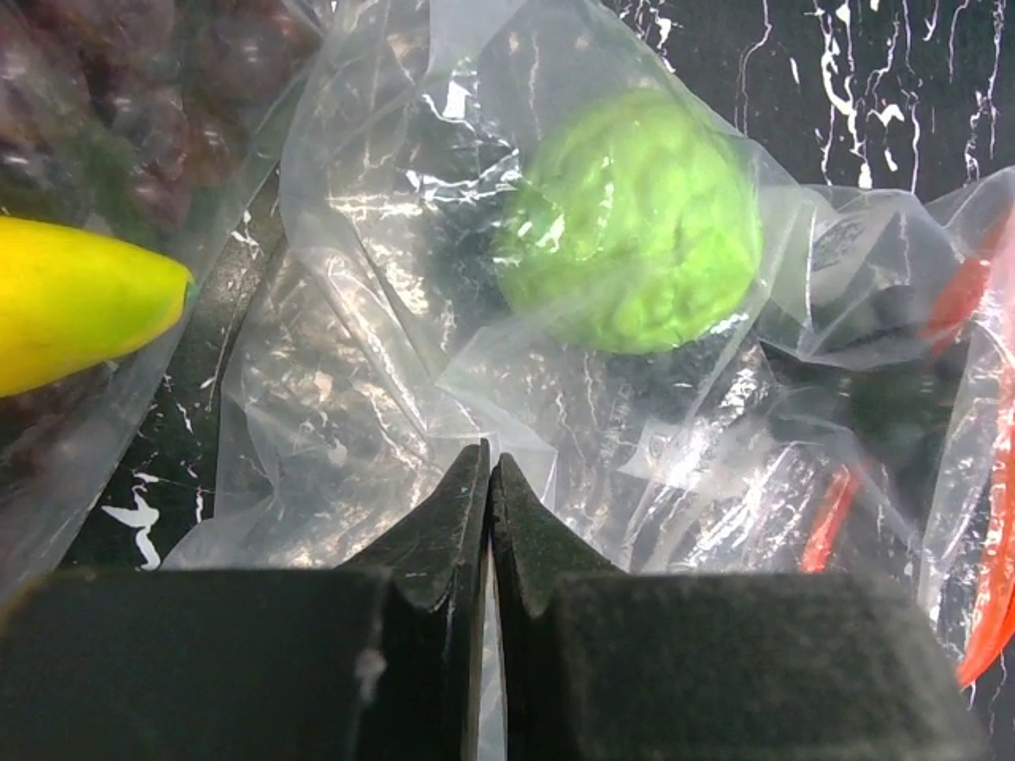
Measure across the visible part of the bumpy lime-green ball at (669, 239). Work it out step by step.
Physical span ~ 7.4 cm
Endpoints: (523, 177), (752, 275)
Span in the image = sqrt((752 - 523)**2 + (275 - 177)**2) = 249 px
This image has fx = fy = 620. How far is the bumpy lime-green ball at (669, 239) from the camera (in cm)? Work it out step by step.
Distance = focal length * physical span / span in the image = 620 * 7.4 / 249 = 18.4 cm
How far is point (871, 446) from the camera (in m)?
0.300
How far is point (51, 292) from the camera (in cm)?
9.9
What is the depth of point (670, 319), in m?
0.181
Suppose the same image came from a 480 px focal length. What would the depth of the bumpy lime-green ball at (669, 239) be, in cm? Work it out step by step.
Distance = focal length * physical span / span in the image = 480 * 7.4 / 249 = 14.3 cm
